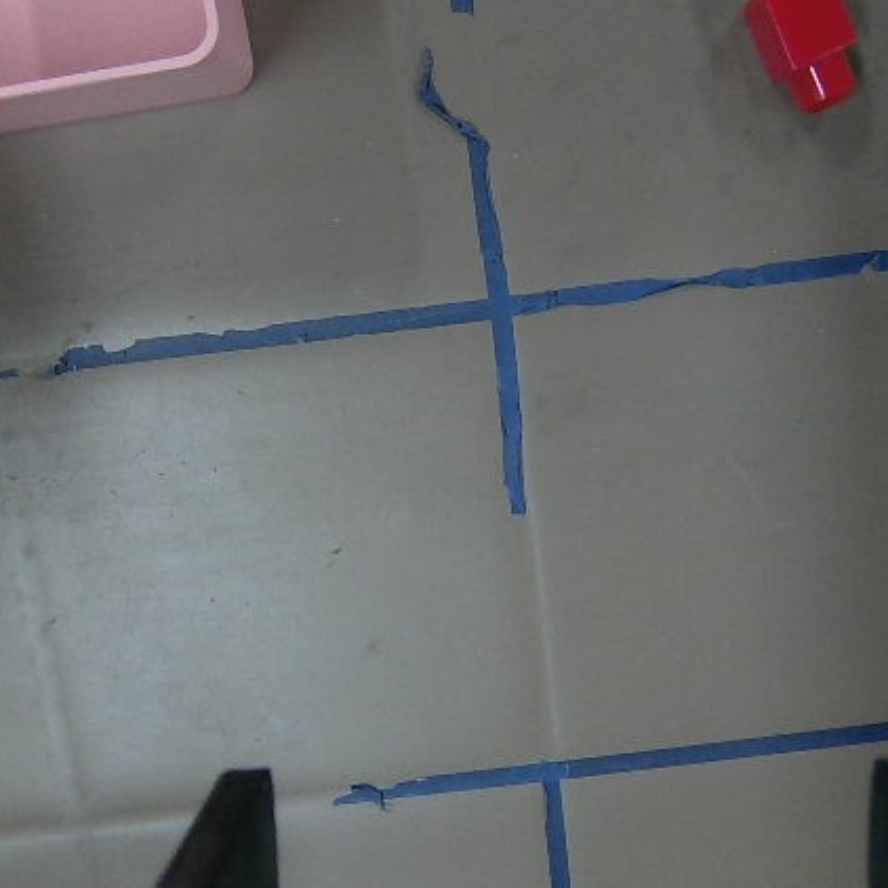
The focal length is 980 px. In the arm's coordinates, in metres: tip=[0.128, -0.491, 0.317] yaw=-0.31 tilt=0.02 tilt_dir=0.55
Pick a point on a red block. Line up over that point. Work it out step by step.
Red block: pixel (800, 24)
Spot straight below the gripper: (512, 488)
Offset right in the image ≈ 0.127 m
Offset up in the image ≈ 0.206 m
Image right, in the arm's axes = (cos(yaw), sin(yaw)) = (cos(-0.31), sin(-0.31)) = (0.952, -0.305)
Image up, in the arm's axes = (-sin(yaw), cos(yaw)) = (0.305, 0.952)
Move = offset right × image right + offset up × image up = 0.127 × (0.952, -0.305) + 0.206 × (0.305, 0.952) = (0.184, 0.157) m
Goal = tip + move = (0.128, -0.491) + (0.184, 0.157) = (0.312, -0.334) m
Distance to move = √(0.184² + 0.157²) = 0.242 m
Lined up to begin with (within 0.02 m)? 0.242 ≥ 0.02, so no
